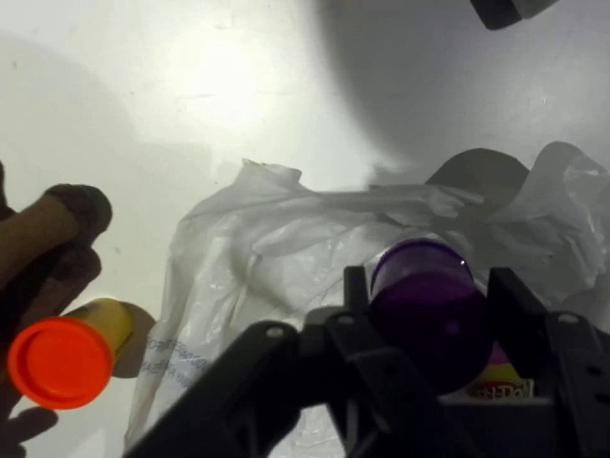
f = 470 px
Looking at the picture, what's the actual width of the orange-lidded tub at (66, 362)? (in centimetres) 4.7 centimetres
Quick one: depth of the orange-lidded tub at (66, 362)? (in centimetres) 25.0 centimetres
